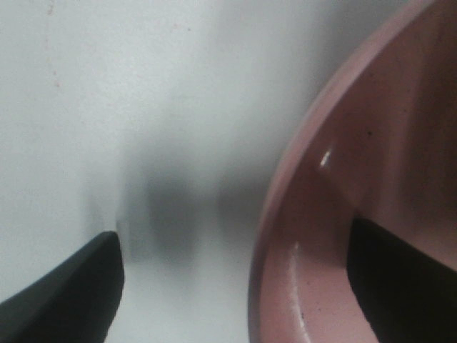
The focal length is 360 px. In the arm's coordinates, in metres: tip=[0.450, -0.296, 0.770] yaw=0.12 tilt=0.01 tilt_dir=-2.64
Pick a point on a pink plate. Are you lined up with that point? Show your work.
Pink plate: pixel (286, 207)
Spot straight below the gripper: (242, 259)
Offset right in the image ≈ 0.014 m
Offset up in the image ≈ 0.023 m
Image right, in the arm's axes = (cos(yaw), sin(yaw)) = (cos(0.12), sin(0.12)) = (0.993, 0.120)
Image up, in the arm's axes = (-sin(yaw), cos(yaw)) = (-0.120, 0.993)
Move = offset right × image right + offset up × image up = 0.014 × (0.993, 0.120) + 0.023 × (-0.120, 0.993) = (0.011, 0.025) m
New position = tip + move = (0.450, -0.296) + (0.011, 0.025) = (0.461, -0.271) m
Distance to move = √(0.011² + 0.025²) = 0.027 m
Lined up (within 0.02 m)? 0.027 ≥ 0.02, so no
